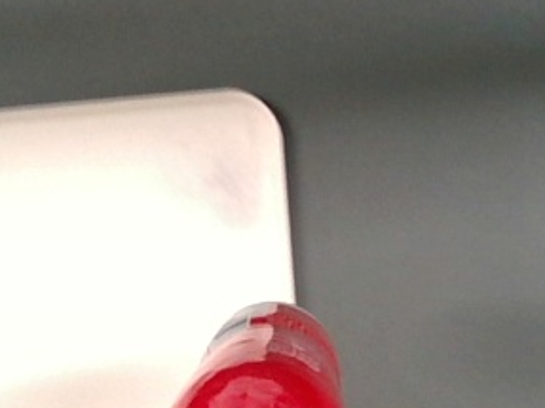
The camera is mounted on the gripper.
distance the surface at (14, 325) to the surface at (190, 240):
0.14 meters
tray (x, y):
(23, 285)
